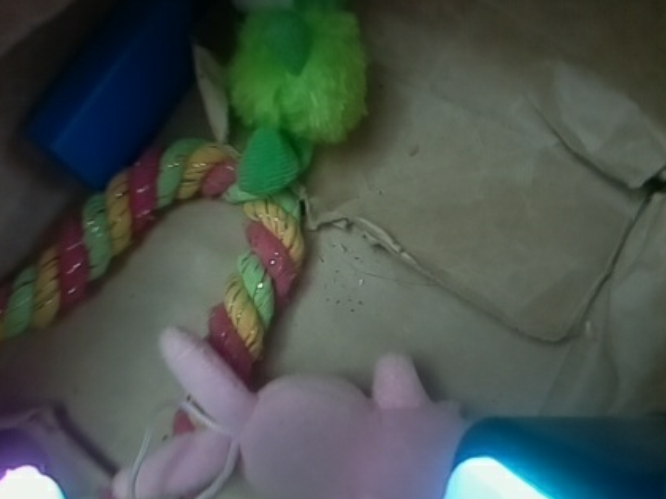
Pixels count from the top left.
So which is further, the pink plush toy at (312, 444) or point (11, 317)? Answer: point (11, 317)
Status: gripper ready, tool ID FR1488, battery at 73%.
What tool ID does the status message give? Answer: The tool ID is FR1488.
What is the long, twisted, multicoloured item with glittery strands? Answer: A braided rope
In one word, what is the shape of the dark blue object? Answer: Rectangular
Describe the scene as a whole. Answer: Several colourful items lie on a creased, torn brown surface that looks like paper or cardboard. A twisted rope curves across the left side, with a fuzzy green item above it, a dark blue block at the upper left and a soft pink plush toy below. Glowing lights on dark parts show at the bottom corners.
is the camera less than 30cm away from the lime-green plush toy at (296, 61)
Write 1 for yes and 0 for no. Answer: 1
